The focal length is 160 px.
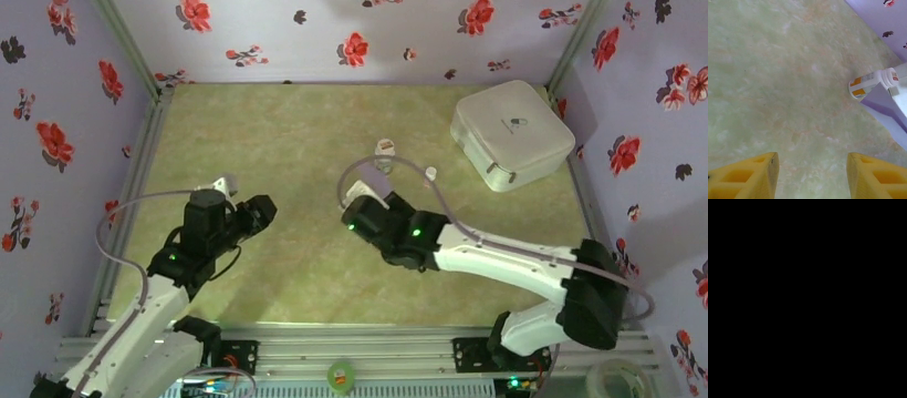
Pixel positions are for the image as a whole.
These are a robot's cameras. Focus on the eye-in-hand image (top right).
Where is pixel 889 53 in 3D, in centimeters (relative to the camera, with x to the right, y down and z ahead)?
(34.9, -19.6, 67.9)

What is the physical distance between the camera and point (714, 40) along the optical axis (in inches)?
9.03

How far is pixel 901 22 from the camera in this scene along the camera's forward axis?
59.4 centimetres

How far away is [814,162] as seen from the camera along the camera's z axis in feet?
0.94

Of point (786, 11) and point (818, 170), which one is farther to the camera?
point (786, 11)

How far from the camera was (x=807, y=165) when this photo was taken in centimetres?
27.6

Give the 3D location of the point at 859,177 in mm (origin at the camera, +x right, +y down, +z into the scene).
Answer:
(23, 35, 72)

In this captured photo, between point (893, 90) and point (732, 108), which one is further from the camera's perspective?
point (893, 90)

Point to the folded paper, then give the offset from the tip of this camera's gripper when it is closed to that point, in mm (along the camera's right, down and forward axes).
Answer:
(893,118), offset (135, 0, 161)

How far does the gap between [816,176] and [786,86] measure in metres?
0.17

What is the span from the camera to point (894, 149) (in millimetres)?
494

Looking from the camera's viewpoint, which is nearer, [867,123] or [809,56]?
[809,56]

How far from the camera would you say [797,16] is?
356 millimetres

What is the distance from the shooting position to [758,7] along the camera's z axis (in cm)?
29.4

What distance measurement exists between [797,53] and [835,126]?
0.562 ft

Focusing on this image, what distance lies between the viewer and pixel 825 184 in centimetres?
29.0

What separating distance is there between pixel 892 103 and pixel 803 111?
15.3 cm

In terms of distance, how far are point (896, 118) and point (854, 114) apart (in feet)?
0.49
